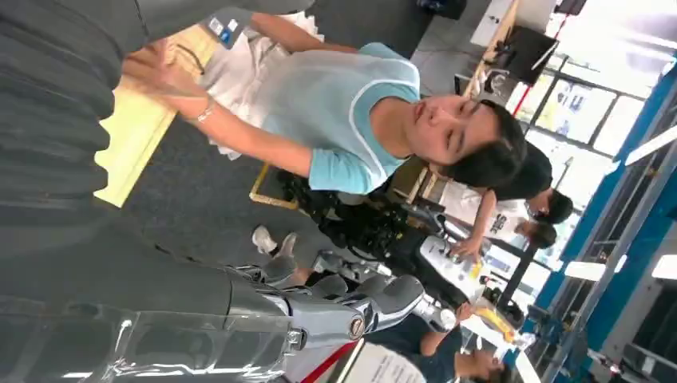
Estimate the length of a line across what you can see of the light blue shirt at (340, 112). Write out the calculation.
Actual size ~ 39.0 cm
Endpoints: (340, 53), (340, 191)
Size in the image = 191 - 53 = 138 px
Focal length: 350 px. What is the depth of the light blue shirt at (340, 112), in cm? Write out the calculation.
Depth = focal length * actual size / size in the image = 350 * 39.0 / 138 = 98.9 cm
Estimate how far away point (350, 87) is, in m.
0.91
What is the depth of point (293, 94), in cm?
98.4
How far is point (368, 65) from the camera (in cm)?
92.5
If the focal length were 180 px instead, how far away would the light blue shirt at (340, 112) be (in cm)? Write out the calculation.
Depth = focal length * actual size / size in the image = 180 * 39.0 / 138 = 50.9 cm
